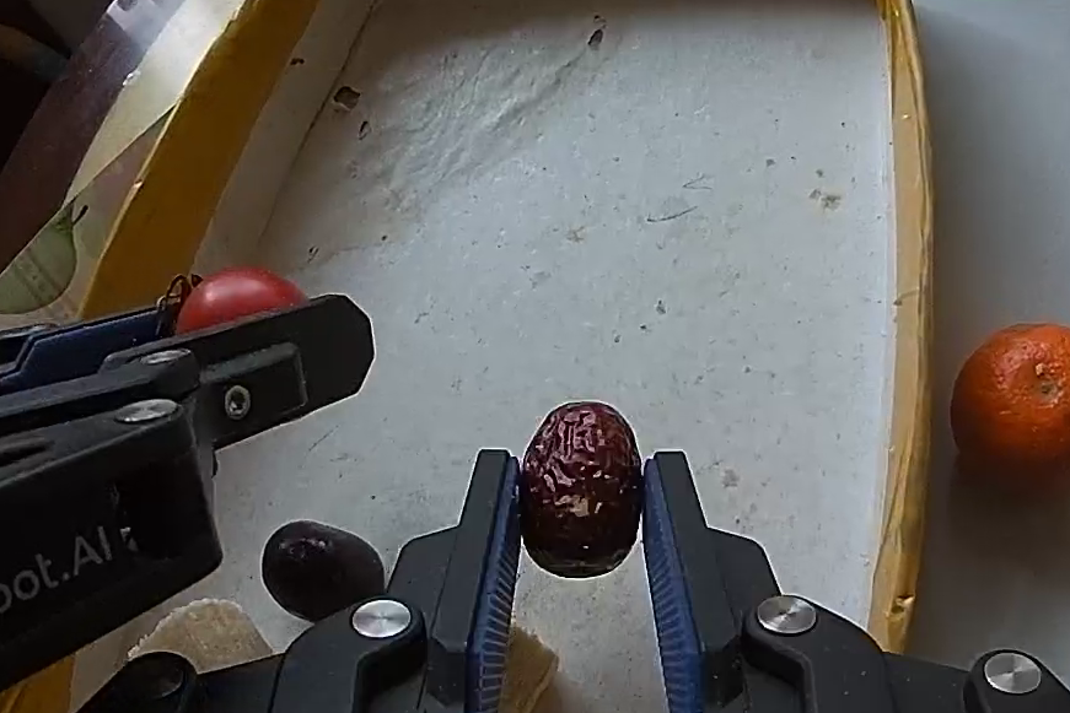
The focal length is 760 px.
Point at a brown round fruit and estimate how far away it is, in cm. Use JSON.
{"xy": [579, 466], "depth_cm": 11.6}
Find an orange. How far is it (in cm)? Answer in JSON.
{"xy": [1036, 400], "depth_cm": 11.9}
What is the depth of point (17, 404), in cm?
7.1
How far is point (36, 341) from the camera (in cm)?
11.6
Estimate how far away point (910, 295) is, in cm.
13.1
